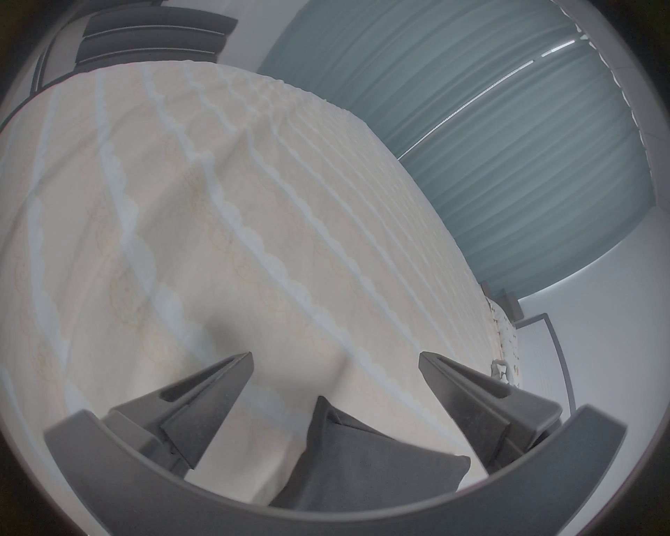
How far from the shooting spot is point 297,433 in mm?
94

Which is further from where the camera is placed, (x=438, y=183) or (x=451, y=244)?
(x=438, y=183)

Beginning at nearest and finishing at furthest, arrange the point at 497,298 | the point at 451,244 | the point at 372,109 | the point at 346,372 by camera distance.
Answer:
the point at 346,372, the point at 451,244, the point at 372,109, the point at 497,298

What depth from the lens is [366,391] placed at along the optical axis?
14.5 centimetres

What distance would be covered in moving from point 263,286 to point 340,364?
90mm

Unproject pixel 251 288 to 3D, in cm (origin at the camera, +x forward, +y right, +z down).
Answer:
(12.1, -5.8, 1.5)

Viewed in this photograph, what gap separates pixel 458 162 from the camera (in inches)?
40.75

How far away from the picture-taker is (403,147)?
114.2 cm

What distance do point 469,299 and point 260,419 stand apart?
2.597 feet

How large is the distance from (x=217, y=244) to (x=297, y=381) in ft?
0.366

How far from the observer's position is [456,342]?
34.4cm

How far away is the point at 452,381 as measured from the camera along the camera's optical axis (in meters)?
0.064

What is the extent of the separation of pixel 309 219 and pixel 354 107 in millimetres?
1505

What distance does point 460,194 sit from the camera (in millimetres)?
1146

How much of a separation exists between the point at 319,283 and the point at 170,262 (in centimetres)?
11.7

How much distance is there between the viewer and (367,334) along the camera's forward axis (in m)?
0.177

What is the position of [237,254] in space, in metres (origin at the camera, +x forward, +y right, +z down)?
(0.123, -0.071, -0.010)

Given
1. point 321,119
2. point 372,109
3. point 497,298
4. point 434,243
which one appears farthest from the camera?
point 497,298

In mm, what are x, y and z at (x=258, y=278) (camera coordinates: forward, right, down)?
(127, -56, 8)

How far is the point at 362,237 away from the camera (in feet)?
0.816

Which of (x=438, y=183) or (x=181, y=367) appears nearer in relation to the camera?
(x=181, y=367)

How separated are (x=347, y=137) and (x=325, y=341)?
0.544 metres

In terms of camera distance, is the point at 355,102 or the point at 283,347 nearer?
the point at 283,347
